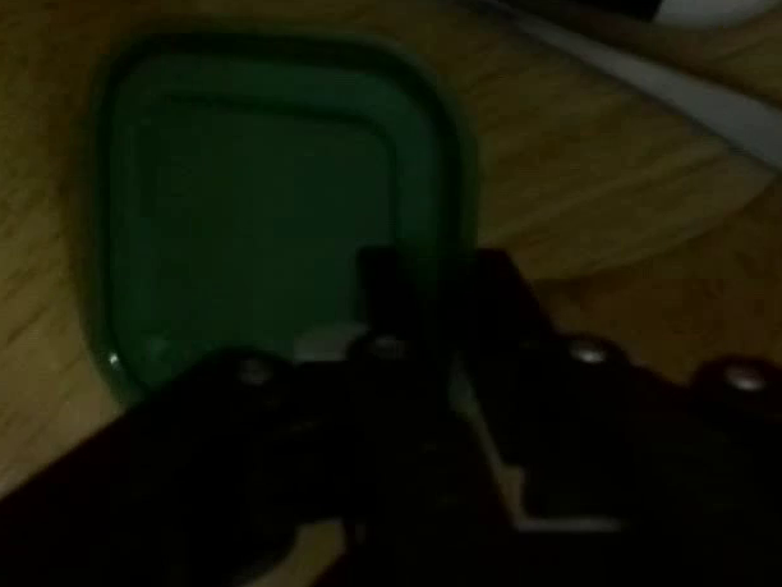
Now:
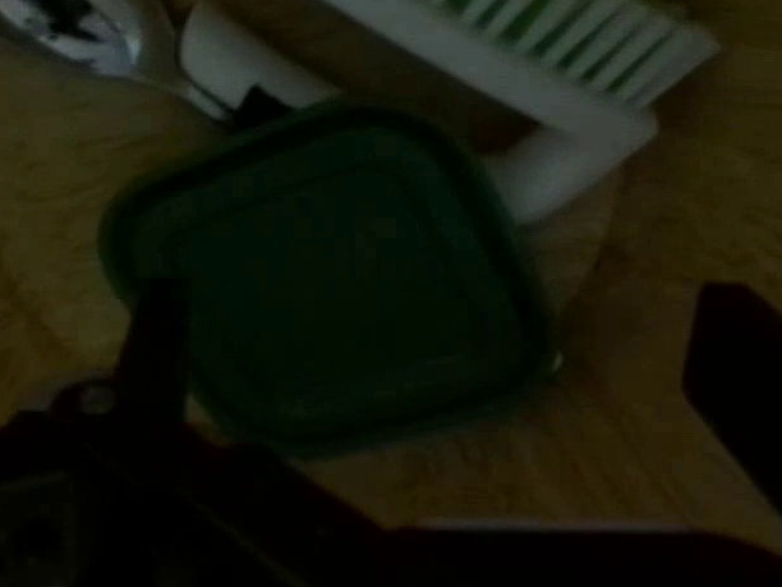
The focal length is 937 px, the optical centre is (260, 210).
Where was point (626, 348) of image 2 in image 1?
out of view
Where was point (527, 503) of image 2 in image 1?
out of view
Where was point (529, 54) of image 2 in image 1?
out of view
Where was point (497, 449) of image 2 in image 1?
[781, 255]
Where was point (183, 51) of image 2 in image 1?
out of view
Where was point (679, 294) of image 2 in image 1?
out of view
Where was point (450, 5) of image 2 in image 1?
out of view
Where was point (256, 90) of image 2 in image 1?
out of view
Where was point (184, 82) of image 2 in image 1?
out of view
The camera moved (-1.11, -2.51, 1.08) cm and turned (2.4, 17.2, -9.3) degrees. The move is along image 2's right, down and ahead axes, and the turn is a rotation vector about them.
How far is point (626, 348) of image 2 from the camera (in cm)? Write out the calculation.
Match in image 1: out of view, so can't triangulate
Depth by eye ≈ 21.9 cm
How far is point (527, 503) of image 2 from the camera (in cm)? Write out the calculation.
Match in image 1: out of view, so can't triangulate
Depth by eye ≈ 22.1 cm
